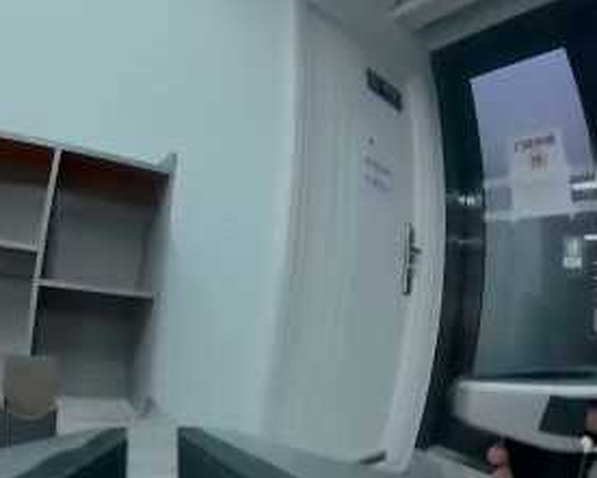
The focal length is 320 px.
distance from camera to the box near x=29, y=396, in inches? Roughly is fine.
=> I'd estimate 12 inches.
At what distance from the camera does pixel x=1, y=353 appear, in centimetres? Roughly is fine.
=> Roughly 46 centimetres.
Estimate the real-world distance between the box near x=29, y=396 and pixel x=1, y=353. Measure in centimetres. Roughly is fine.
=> 29 centimetres or so.
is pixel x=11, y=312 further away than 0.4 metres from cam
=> Yes.
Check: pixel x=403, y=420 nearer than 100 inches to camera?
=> Yes.
